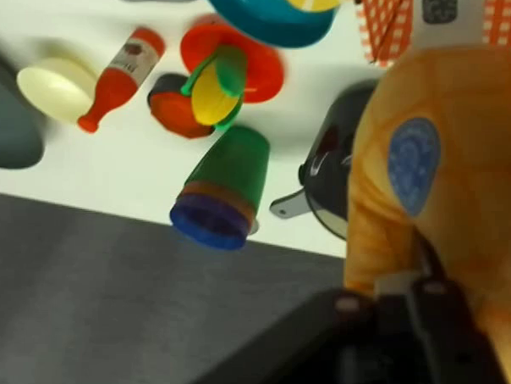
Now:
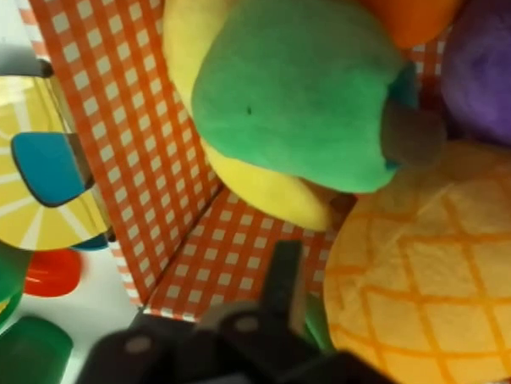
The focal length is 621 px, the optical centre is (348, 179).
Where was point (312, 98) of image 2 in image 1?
out of view
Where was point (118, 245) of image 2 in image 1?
[361, 7]
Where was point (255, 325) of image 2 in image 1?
on the gripper
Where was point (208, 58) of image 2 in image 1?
out of view
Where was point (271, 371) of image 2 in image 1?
on the gripper
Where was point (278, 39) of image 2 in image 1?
out of view
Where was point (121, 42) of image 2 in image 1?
out of view
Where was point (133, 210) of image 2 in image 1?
out of view
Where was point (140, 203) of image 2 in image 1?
out of view
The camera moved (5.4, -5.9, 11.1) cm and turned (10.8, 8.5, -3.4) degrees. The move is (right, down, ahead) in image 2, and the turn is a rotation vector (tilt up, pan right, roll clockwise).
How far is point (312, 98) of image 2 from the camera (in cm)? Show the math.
Same point in image 1: out of view, so can't triangulate
Depth ≈ 17.2 cm
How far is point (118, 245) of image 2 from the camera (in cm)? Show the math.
Same point in image 1: (361, 7)
Lens distortion: small
Corrected for the turn = (361, 7) rotated by (-10.8, -8.5, 3.4) degrees = (276, 126)
Shift in x = 276 - 118 = 158 px
Pixels from centre = 276 - 348 = -72 px
Depth = (focal length × move right - pixels from centre × move ahead) / shift = (621 × 5.4 - (-72) × 11.1) / 158 = (3353.4 - (-799.2)) / 158 = 4152.6 / 158 = 26.3 cm
